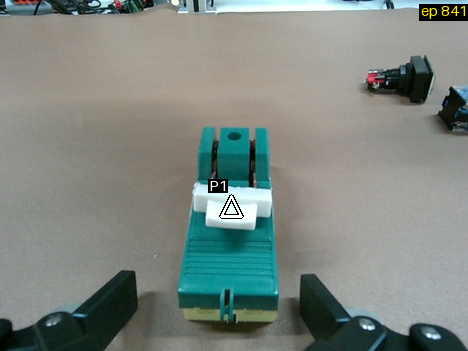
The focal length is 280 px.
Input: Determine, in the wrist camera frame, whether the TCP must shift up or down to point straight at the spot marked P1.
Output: Up.
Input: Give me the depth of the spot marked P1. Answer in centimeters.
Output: Around 13.4 cm.
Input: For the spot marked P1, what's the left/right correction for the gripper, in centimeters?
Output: 0.8 cm right.
